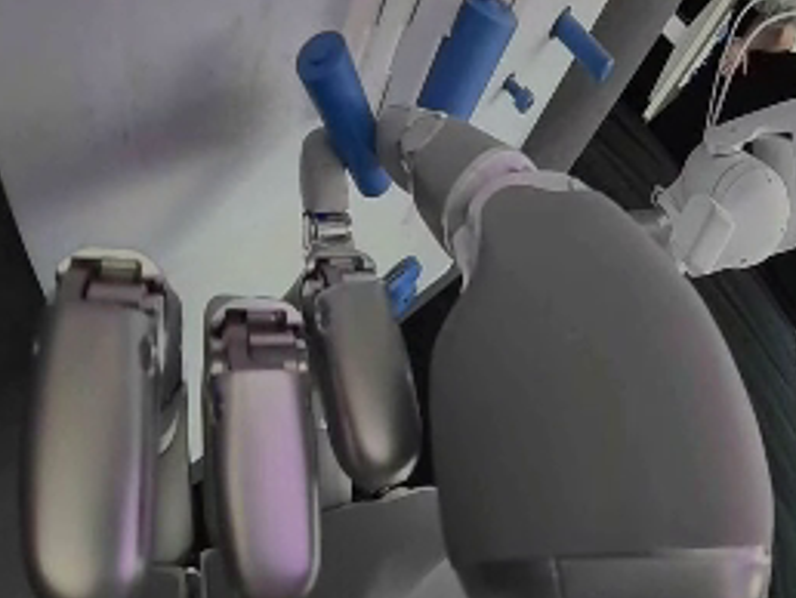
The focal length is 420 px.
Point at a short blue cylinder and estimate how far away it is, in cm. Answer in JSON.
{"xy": [482, 32], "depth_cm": 15.4}
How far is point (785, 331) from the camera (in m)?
2.03
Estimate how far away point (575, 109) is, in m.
0.49
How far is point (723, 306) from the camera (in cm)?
175.3
